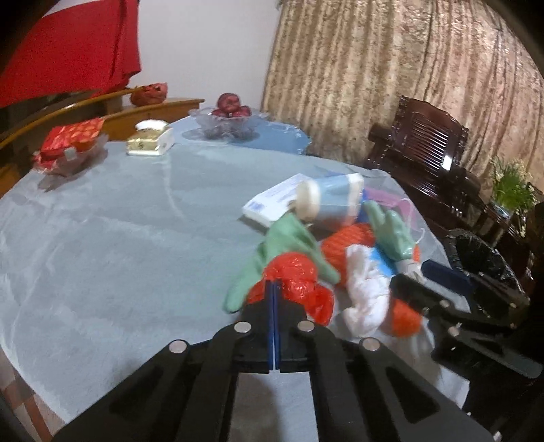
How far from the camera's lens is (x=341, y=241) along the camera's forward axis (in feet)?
0.74

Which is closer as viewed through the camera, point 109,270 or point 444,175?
point 109,270

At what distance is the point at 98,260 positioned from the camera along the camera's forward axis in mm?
187

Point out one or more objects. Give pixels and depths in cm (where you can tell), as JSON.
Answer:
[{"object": "blue-and-white container", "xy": [333, 200], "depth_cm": 23.6}, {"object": "tissue box", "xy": [150, 139], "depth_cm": 41.7}, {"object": "glass fruit bowl", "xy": [227, 121]}, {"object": "black bag", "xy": [476, 251]}, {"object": "dark wooden chair", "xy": [425, 143], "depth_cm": 129.2}, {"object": "crumpled red plastic bag", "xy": [295, 277], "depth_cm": 13.7}]

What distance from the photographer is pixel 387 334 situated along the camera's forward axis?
17.3 cm

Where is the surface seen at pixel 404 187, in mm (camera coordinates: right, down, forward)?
(824, -273, 1085)

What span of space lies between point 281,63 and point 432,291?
2.63 m

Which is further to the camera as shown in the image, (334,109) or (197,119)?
(334,109)

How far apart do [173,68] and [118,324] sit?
1827 mm

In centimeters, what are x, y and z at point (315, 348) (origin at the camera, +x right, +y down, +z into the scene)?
(1.5, 4.1, 6.4)

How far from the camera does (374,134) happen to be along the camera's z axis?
3.538 feet

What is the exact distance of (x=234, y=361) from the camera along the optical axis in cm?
6.1

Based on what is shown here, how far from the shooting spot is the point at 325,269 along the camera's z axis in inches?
8.06

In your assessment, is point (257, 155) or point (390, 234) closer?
point (390, 234)

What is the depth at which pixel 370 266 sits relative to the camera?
0.612 ft

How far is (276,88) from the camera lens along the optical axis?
2027 millimetres

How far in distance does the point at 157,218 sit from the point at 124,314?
151 millimetres

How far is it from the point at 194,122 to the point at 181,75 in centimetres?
101.5
